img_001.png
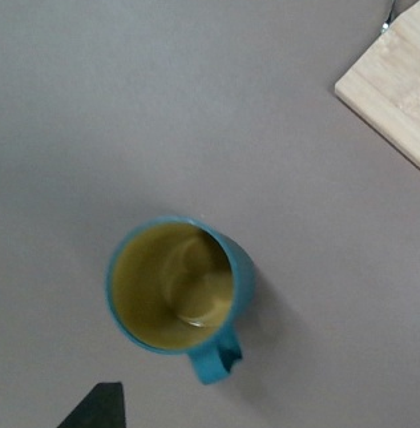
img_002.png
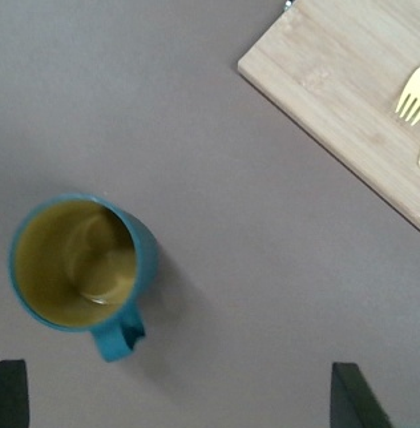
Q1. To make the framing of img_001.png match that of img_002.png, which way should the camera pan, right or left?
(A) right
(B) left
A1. A

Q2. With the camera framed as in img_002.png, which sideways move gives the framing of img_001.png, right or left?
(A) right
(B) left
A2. B

